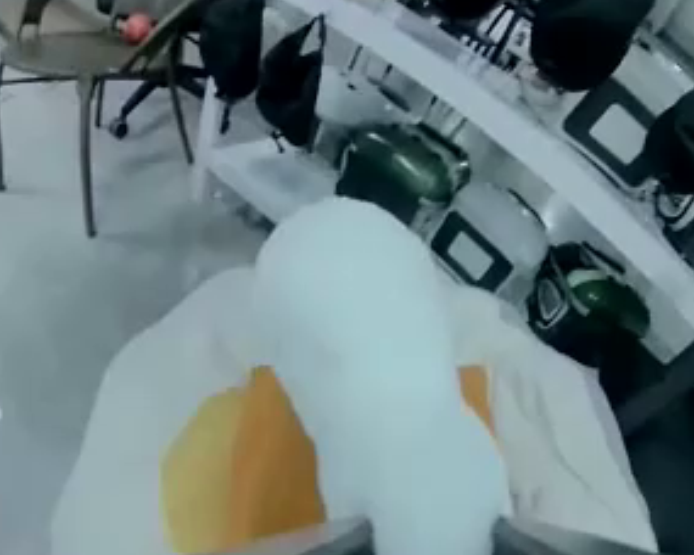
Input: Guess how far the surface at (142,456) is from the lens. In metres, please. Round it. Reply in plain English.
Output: 0.47 metres, roughly.
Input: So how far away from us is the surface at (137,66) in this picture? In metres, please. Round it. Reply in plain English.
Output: 0.80 metres from the camera.
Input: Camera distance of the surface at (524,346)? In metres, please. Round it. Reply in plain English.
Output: It's roughly 0.57 metres from the lens.
